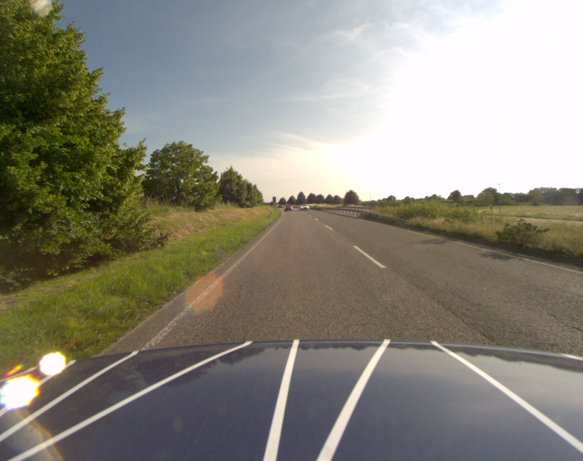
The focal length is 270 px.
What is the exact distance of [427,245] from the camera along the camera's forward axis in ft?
31.8

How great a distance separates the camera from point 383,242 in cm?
1082

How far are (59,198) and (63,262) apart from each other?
1702 mm

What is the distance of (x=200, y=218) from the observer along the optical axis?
17.0m

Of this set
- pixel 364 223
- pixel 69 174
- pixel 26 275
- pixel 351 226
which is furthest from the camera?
pixel 364 223

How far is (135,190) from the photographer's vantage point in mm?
10368

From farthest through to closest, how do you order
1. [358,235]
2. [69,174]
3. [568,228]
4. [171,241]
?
1. [358,235]
2. [171,241]
3. [568,228]
4. [69,174]

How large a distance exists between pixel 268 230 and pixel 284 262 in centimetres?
988

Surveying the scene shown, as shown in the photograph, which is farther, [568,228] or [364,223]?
[364,223]

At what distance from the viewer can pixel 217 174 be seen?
21.6 metres

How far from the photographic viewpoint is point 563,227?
28.8 ft

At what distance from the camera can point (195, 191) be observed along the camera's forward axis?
67.7 ft

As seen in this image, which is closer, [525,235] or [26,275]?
[26,275]

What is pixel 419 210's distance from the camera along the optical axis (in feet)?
55.5

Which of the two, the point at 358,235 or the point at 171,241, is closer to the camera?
the point at 171,241

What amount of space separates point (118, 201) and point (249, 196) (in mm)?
27253

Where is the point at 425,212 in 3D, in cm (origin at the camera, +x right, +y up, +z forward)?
(793, 108, 1556)

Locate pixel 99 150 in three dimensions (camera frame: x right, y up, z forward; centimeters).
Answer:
(-553, 231, 766)

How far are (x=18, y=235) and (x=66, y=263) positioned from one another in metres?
1.09

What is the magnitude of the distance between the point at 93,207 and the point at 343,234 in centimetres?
1066

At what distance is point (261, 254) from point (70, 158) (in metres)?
5.73

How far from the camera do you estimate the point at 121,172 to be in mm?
9441

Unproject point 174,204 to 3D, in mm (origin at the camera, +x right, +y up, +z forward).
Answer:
(-8439, 1928, 19594)
